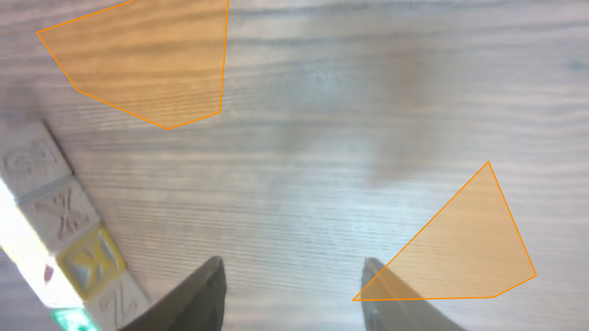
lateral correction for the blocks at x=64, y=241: Left.
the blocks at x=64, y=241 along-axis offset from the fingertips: 4.4 cm.
